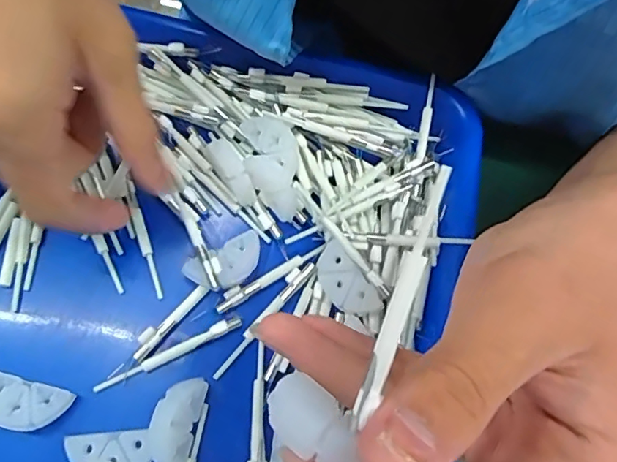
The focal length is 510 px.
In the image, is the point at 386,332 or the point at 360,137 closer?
the point at 386,332

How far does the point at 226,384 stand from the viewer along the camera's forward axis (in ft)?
0.767

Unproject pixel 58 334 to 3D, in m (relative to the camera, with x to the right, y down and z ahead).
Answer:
(-0.116, 0.048, 0.237)

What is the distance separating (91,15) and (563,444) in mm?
193

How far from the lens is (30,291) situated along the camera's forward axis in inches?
9.45

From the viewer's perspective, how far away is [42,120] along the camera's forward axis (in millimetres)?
168

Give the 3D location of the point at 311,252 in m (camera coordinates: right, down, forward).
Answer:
(0.001, 0.011, 0.258)

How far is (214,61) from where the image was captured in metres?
0.276

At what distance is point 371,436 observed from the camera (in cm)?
11.1

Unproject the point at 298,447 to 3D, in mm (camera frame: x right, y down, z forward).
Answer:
(-2, 50, 121)

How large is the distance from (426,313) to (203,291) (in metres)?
0.106

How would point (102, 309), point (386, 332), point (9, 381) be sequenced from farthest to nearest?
point (102, 309) → point (9, 381) → point (386, 332)

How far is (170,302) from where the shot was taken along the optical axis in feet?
0.802

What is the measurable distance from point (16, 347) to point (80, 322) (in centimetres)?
2.9

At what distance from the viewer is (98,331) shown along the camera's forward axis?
0.238m

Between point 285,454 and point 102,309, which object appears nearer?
point 285,454

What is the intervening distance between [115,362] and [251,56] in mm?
169

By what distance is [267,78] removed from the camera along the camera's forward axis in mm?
270

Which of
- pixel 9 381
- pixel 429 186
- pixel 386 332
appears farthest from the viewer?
pixel 429 186

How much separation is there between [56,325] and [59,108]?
113 millimetres

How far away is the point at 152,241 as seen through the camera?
252mm

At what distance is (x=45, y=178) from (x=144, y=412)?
0.109 metres
